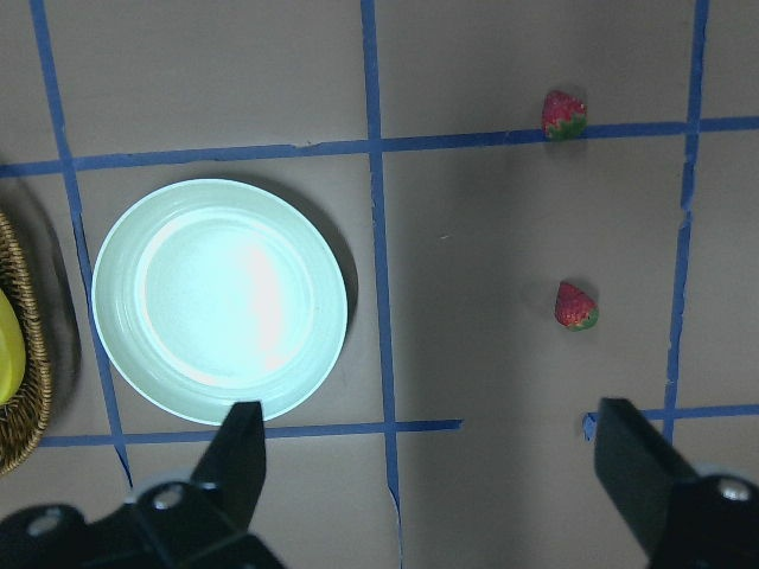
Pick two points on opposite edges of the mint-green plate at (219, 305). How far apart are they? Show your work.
Physical size ≈ 19.6 cm
Opposite edges: (94, 312), (344, 288)
Size in pixels = √((344 − 94)² + (312 − 288)²) = 251 px
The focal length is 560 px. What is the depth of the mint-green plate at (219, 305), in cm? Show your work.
Depth = focal length × physical size / size in pixels = 560 × 19.6 / 251 = 43.7 cm
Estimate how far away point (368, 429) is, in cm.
48.1
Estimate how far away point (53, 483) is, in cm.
49.7
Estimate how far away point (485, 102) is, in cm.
41.1
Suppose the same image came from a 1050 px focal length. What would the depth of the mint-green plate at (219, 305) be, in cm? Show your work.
Depth = focal length × physical size / size in pixels = 1050 × 19.6 / 251 = 82.0 cm
